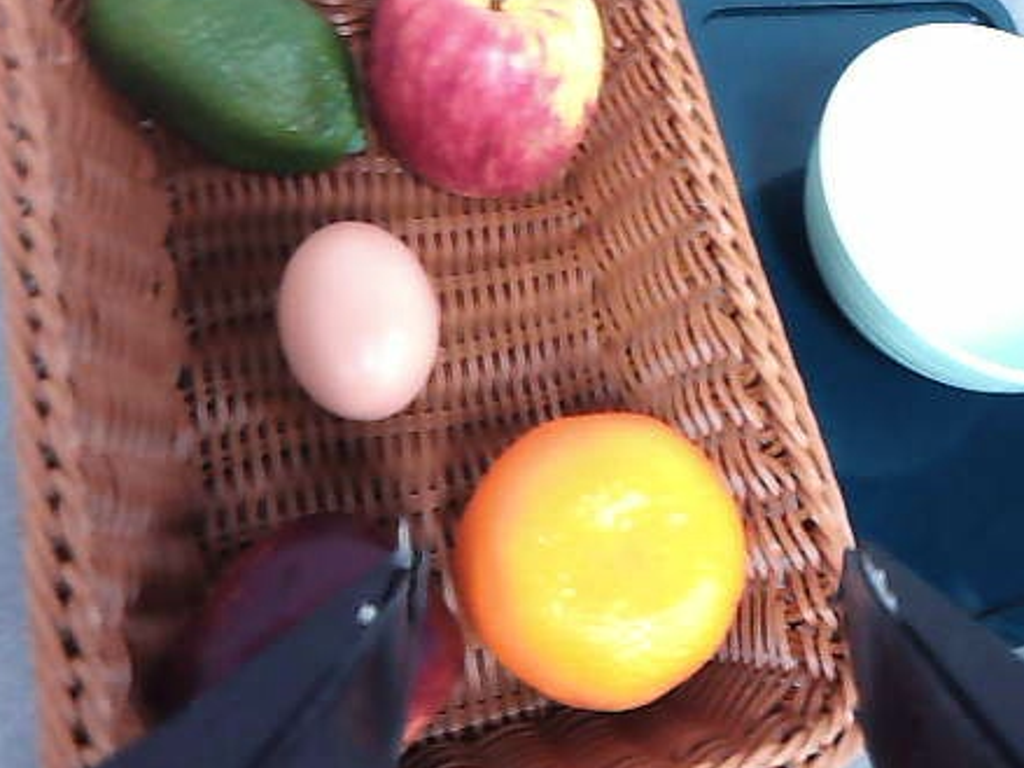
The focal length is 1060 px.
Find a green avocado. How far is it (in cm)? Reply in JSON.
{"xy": [201, 36], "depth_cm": 29.1}
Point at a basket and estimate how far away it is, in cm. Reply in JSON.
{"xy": [609, 290], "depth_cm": 35.2}
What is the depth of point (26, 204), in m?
0.26
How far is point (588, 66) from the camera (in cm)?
31.6
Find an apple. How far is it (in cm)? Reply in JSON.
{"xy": [486, 40], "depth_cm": 29.6}
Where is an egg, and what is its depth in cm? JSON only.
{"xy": [358, 302], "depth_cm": 29.1}
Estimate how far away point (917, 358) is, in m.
0.35
